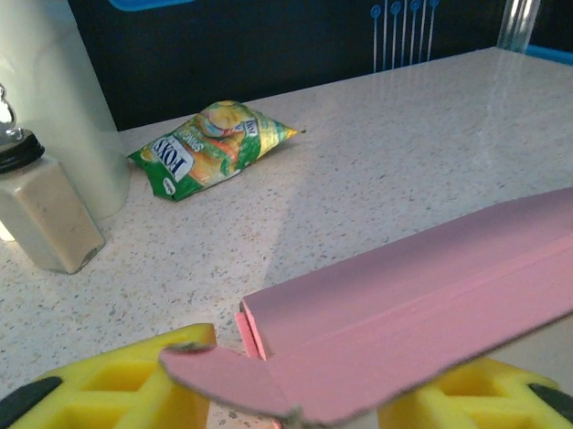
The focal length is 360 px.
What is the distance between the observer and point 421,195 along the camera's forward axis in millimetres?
311

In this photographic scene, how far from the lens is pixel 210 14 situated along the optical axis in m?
0.50

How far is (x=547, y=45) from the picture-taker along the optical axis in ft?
2.03

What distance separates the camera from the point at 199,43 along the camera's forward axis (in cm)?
51.5

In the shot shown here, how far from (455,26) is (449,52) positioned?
0.04 metres

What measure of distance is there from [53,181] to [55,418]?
240mm

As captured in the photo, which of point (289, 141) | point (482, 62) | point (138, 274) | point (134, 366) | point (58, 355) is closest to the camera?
point (134, 366)

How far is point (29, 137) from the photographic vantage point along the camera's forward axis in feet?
0.78

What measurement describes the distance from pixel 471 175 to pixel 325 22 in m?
0.37

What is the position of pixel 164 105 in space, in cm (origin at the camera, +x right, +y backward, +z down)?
(-18.7, -54.7, -16.8)

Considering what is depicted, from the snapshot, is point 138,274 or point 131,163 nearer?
point 138,274

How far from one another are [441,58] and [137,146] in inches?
20.51

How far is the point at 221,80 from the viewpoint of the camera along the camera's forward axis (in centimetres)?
55.4

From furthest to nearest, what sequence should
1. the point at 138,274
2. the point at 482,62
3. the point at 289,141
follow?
the point at 482,62 → the point at 289,141 → the point at 138,274

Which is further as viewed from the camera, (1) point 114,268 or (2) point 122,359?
(1) point 114,268

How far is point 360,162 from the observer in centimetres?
36.8

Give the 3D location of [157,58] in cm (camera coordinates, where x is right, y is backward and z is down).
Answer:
(-18.5, -50.8, -22.4)

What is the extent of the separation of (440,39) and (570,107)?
293mm

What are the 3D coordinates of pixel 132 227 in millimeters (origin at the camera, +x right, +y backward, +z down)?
(-140, -321, 12)

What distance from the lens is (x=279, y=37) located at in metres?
0.55

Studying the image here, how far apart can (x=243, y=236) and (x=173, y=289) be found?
0.229 feet

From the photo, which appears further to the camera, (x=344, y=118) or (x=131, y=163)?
(x=344, y=118)

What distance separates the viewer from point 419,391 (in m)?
0.06
